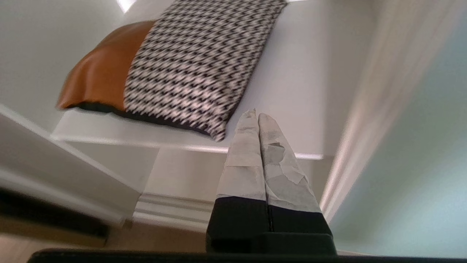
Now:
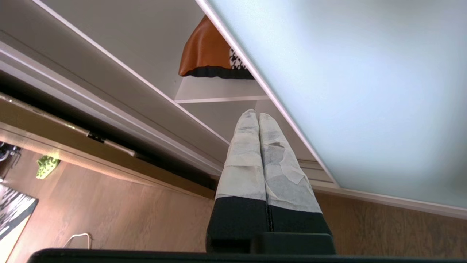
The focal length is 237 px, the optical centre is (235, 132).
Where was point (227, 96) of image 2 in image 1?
[120, 139]
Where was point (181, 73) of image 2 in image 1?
[63, 105]
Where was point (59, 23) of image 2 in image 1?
out of view
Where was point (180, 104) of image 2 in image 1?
[61, 141]
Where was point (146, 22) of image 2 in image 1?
[13, 33]
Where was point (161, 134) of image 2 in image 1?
[25, 178]
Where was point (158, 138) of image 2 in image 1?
[19, 184]
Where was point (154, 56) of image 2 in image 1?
[24, 78]
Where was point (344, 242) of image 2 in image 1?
out of view
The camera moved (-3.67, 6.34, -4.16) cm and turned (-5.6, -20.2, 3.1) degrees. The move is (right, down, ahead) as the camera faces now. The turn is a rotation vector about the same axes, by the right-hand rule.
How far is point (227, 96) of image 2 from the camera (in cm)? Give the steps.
Match in image 1: (120, 139)
Lens distortion: small
Without the rotation = (120, 139) rotated by (5.6, 20.2, -3.1) degrees = (211, 120)
Disparity in y = 120 - 96 = 24 px
Pixels from centre = 120 - 132 = -12 px
Depth = (focal length × move down - pixels from centre × move ahead) / disparity = (237 × 6.34 - (-12) × (-4.16)) / 24 = (1502.58 - 49.92) / 24 = 1452.66 / 24 = 60.5 cm
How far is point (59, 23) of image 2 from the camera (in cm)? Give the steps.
Match in image 1: out of view, so can't triangulate
Estimated depth ≈ 51.0 cm
